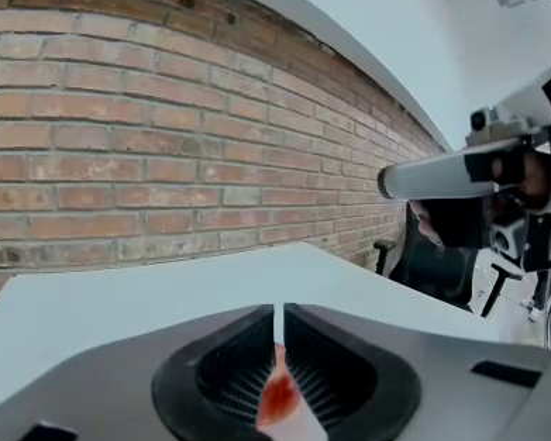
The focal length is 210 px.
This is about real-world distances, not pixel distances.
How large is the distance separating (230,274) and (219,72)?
1.543ft

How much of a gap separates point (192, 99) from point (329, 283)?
51.3 centimetres

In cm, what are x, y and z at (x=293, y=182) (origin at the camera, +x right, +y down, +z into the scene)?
(5.7, -11.9, 65.1)

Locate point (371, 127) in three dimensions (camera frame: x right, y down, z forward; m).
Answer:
(0.435, -0.422, 0.861)

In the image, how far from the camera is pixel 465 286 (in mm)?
916

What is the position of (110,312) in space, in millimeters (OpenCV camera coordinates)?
(-259, 147, 277)

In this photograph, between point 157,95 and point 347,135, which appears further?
point 347,135

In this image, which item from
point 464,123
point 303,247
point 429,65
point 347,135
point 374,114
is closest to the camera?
point 303,247

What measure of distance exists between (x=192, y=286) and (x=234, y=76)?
19.30 inches

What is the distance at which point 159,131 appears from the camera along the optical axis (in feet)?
1.292

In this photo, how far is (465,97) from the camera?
6.051 ft

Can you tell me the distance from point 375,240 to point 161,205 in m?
1.074

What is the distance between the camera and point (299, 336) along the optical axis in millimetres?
93

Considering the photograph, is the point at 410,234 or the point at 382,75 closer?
the point at 382,75

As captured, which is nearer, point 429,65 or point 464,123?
point 429,65

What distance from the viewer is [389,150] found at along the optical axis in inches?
40.05

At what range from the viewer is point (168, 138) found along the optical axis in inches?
16.10

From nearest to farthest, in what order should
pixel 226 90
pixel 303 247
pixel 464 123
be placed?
pixel 226 90
pixel 303 247
pixel 464 123

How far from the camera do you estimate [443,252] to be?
1.050 meters

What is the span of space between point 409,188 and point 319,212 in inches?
24.81

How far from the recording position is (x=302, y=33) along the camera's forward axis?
52.4 cm

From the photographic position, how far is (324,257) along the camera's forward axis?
1.997 ft

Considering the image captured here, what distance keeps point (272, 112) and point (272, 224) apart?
32.5cm
